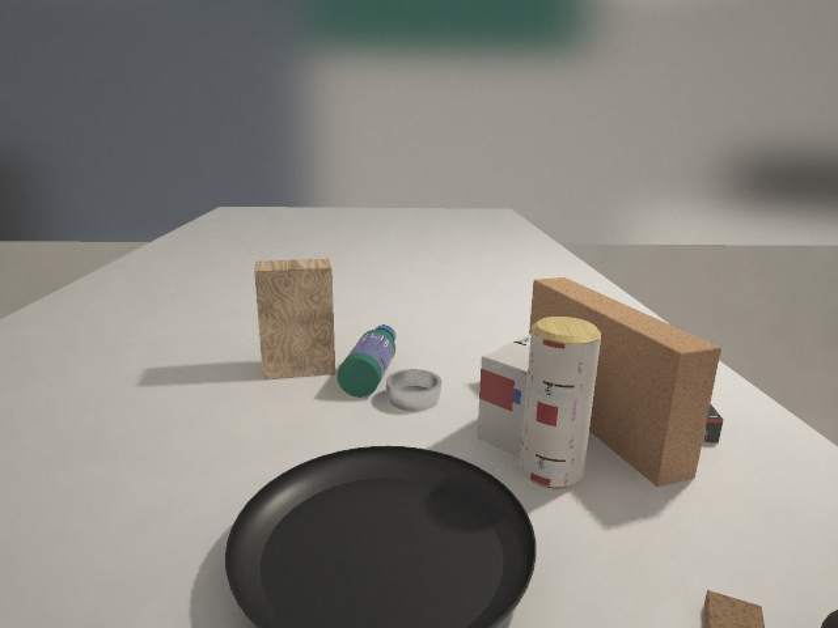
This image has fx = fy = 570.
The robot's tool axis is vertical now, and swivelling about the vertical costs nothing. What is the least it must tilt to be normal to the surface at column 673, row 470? 90°
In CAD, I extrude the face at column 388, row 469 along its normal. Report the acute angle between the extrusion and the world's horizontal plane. 60°
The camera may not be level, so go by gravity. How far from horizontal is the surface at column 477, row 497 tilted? 28°
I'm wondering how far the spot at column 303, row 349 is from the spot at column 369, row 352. 8.4 cm
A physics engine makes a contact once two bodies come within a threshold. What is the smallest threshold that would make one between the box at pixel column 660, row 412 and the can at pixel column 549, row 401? 4.6 cm
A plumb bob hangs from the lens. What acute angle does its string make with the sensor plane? 19°
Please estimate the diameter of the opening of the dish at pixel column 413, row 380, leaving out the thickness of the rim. 5.0 cm
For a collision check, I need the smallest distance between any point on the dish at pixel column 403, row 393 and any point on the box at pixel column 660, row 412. 11.1 cm
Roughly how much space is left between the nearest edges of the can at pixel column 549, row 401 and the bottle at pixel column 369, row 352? 17.7 cm
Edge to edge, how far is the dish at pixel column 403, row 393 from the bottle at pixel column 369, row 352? 0.7 cm
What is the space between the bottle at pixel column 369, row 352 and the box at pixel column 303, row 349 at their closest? 1.8 cm
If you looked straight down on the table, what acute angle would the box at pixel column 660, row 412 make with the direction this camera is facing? 20°
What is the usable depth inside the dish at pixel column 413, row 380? 1.8 cm
